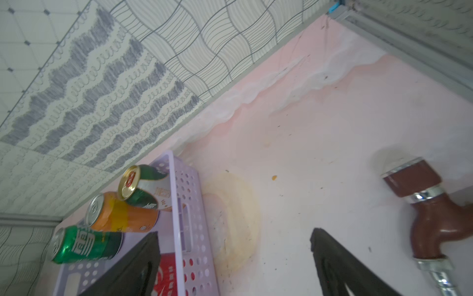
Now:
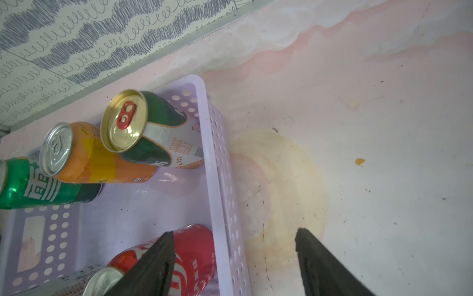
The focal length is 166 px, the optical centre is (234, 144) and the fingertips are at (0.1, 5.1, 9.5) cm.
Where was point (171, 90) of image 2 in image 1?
[158, 160]
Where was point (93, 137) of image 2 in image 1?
[114, 198]
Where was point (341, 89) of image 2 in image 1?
[259, 136]
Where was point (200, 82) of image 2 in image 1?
[170, 152]
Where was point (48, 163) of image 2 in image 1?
[89, 219]
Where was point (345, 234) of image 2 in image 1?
[272, 230]
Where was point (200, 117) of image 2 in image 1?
[170, 171]
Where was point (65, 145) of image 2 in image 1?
[99, 206]
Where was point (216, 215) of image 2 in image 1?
[176, 228]
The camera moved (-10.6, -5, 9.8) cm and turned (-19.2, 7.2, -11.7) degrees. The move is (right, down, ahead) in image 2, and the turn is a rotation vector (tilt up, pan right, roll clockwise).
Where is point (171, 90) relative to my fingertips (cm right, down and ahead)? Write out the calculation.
Match in image 1: (158, 160)
Lens distortion: small
Without the rotation = (158, 160) rotated by (19.2, -7.2, 11.7) degrees = (131, 83)
Shift in x = 131 − 171 = -40 px
Pixels from centre = 131 − 234 = -103 px
Depth = (focal length × move right − pixels from centre × move ahead) / shift = (166 × (-10.6) − (-103) × 9.8) / (-40) = (-1759.6 − (-1009.4)) / (-40) = -750.2 / (-40) = 18.8 cm
Right of the camera ≈ -7.1 cm
Down from the camera ≈ -5.8 cm
From the fingertips = (right, down, depth) − fingertips = (-7.1, -5.8, 18.8) − (0.1, 5.1, 9.5) = (-7.2, -10.9, 9.3) cm
Between the fingers? no
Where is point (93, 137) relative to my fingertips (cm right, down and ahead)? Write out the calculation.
Match in image 1: (114, 198)
Lens distortion: small, but non-square pixels can throw off triangulation
Depth ≈ 18.2 cm
Right of the camera = (x − centre x) × depth / focal length = (93 − 234) × 18.2 / 166 = -15.5 cm
Down from the camera = (y − centre y) × depth / focal length = (137 − 144) × 18.2 / 166 = -0.8 cm
From the fingertips = (right, down, depth) − fingertips = (-15.5, -0.8, 18.2) − (0.1, 5.1, 9.5) = (-15.6, -5.9, 8.7) cm
Between the fingers? no
